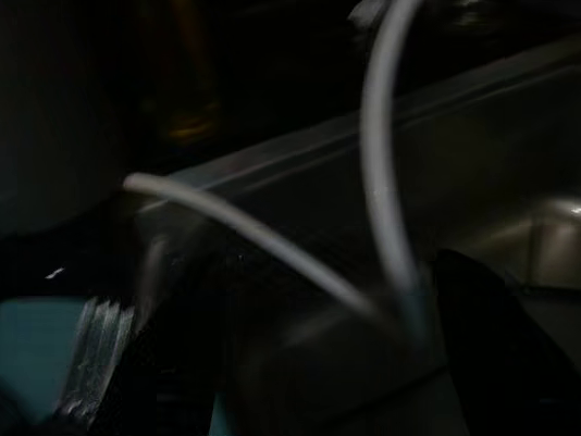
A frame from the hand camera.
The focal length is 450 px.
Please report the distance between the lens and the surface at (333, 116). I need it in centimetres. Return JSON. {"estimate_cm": 34.7}
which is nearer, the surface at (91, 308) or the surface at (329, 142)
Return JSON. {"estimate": "surface at (91, 308)"}
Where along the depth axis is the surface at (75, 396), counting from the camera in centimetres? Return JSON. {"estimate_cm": 17.1}
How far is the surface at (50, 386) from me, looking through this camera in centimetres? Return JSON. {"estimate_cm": 17.6}
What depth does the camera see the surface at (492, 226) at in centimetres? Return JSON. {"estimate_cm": 48.7}
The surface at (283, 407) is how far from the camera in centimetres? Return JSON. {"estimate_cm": 38.8}
